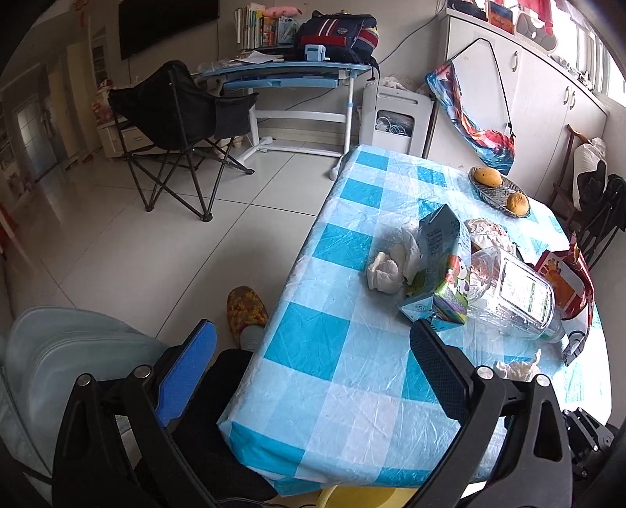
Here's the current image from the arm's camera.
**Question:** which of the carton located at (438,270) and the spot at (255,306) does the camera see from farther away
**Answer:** The spot at (255,306) lies farther out.

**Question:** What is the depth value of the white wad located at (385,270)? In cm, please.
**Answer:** About 21.5 centimetres from the camera.

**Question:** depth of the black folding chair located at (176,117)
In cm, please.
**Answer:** 62.6 centimetres, roughly.

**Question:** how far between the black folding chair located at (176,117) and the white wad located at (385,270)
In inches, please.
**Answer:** Approximately 32.2 inches.

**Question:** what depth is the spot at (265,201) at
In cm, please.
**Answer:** Roughly 104.9 centimetres from the viewpoint.

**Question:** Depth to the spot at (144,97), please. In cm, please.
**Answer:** Looks like 56.8 centimetres.

